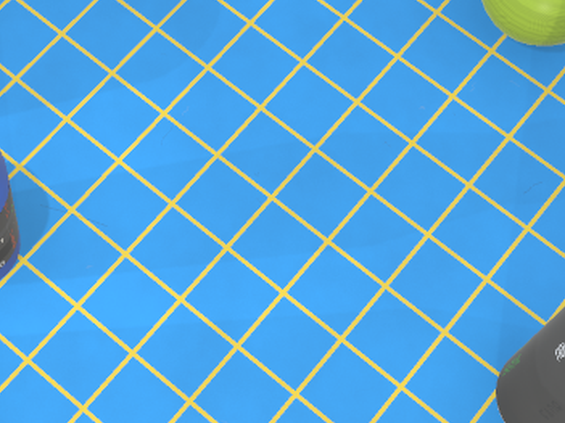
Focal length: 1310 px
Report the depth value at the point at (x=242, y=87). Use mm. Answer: 708mm.
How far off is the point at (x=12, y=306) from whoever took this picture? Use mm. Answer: 648mm.
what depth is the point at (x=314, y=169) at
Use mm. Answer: 695mm.
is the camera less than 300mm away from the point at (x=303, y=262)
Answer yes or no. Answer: No.
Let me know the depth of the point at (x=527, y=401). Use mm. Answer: 616mm.
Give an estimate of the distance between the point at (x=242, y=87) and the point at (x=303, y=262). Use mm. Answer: 104mm.
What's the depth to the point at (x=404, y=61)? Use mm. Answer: 725mm.
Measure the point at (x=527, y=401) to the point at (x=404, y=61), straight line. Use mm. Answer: 206mm.
